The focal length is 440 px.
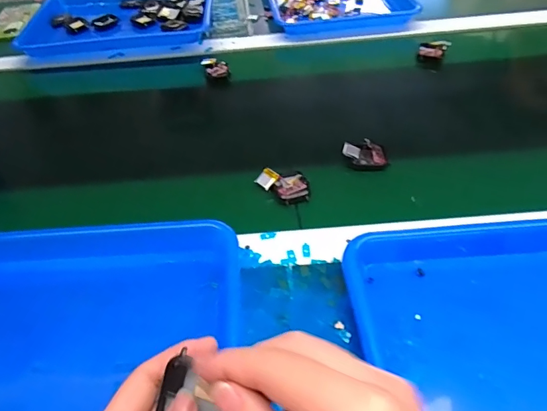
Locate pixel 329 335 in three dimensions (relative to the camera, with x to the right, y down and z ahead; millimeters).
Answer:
(45, 106, 370)

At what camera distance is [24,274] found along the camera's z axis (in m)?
0.410

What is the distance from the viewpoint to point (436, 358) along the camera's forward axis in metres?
0.352

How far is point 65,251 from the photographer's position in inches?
16.18

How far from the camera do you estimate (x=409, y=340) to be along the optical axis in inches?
14.05

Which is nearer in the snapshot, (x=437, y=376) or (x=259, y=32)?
(x=437, y=376)

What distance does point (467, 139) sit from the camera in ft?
2.218

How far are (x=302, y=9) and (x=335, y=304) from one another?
22.17 inches

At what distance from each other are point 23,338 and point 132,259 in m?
0.140

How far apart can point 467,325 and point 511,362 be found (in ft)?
0.122

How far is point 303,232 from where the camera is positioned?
0.440 meters

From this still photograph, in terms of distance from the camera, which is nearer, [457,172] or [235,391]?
[235,391]

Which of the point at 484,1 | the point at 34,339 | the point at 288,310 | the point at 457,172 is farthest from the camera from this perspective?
the point at 484,1

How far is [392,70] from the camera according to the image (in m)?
0.685

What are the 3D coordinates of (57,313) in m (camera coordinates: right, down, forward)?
(-0.225, 0.112, 0.445)

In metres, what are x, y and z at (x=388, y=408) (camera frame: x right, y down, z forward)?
(0.042, 0.074, 0.168)

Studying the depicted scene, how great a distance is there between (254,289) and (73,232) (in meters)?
0.176

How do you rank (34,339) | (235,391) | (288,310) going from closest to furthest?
(235,391)
(288,310)
(34,339)

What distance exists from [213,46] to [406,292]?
51.0cm

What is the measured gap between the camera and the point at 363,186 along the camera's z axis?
693 millimetres

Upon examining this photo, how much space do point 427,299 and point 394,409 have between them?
23.1cm

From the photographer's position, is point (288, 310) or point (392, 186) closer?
point (288, 310)

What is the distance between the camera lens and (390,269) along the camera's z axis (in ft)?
1.297
